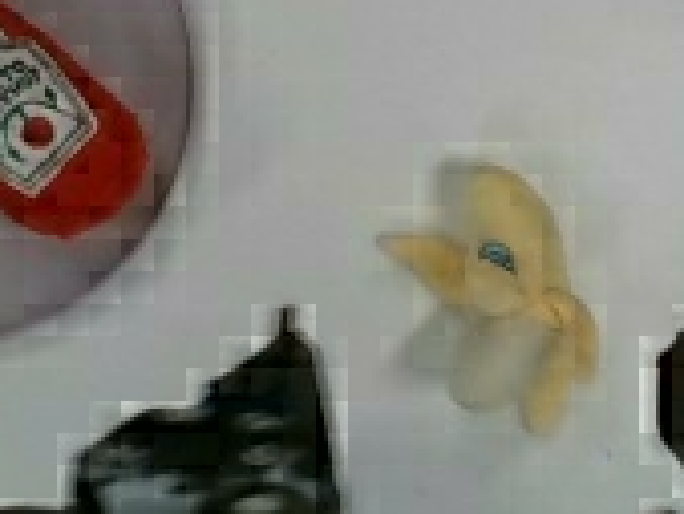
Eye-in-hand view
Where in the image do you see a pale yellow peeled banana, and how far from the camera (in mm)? column 495, row 289, 574 millimeters
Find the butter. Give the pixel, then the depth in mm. I'd need a view that shows the butter, and this one doesn't.
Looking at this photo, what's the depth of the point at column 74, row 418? Maybe 556 millimeters.
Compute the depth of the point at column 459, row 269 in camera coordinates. Looks like 572 millimeters.
